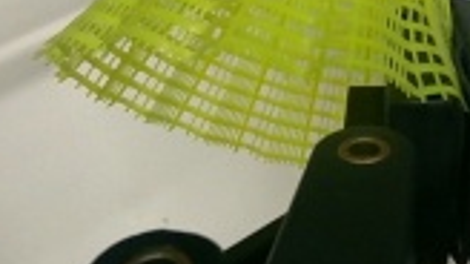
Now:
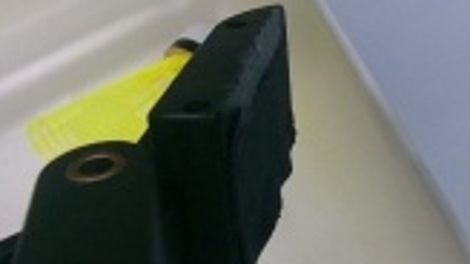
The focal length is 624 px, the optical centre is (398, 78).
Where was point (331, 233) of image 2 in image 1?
hidden
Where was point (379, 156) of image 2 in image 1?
hidden
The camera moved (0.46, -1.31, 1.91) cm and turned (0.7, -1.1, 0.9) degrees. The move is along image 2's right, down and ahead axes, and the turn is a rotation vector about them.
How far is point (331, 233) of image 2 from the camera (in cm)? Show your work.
Same point in image 1: hidden, so can't triangulate
Depth ≈ 25.6 cm
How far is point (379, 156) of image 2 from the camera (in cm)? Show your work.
Same point in image 1: hidden, so can't triangulate
Depth ≈ 27.1 cm
